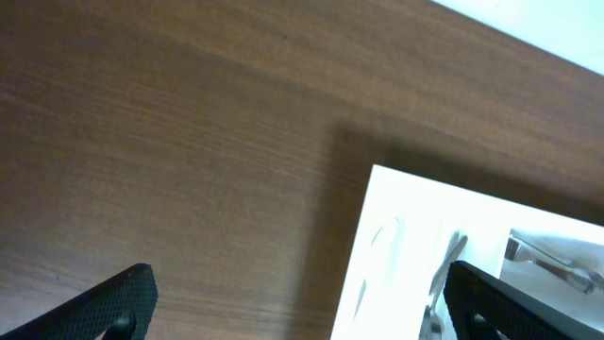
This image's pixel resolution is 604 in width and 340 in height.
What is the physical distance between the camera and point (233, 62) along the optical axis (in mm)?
323

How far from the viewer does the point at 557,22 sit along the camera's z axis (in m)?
0.360

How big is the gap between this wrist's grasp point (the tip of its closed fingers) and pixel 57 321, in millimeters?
60

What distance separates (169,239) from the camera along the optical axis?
0.313m

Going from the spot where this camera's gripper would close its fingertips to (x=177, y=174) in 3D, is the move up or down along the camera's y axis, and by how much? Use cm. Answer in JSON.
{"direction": "up", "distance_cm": 3.0}

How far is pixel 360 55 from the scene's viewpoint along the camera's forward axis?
35.2 cm

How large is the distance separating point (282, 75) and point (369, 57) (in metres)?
0.105

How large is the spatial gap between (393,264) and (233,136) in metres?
0.234

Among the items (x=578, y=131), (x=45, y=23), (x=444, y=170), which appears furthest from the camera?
(x=578, y=131)

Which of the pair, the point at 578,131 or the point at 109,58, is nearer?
the point at 109,58

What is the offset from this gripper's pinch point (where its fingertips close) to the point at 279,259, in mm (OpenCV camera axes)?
(-26, 64, 242)

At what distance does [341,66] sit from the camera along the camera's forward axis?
34.8cm

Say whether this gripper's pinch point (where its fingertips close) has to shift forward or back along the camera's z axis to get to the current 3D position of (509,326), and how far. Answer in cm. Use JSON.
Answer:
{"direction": "back", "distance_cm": 2.7}

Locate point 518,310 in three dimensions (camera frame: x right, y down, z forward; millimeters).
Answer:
(46, 30, 65)

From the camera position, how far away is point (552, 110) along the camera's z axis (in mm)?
409

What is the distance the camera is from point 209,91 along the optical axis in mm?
319

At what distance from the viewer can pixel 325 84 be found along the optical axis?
344 mm

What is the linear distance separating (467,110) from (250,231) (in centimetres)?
30.3

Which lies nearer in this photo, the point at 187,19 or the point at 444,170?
the point at 187,19

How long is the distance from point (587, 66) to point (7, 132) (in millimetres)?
688

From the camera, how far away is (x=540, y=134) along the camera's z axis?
15.99 inches

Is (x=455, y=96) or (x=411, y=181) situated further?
(x=455, y=96)

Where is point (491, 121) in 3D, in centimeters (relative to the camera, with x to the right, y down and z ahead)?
(24.0, -6.3, 39.0)

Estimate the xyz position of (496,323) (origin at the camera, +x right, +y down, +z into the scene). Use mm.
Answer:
(46, 36, 72)

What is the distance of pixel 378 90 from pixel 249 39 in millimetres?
156

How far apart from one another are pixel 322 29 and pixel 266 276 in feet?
0.918

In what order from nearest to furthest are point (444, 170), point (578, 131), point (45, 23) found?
point (45, 23), point (444, 170), point (578, 131)
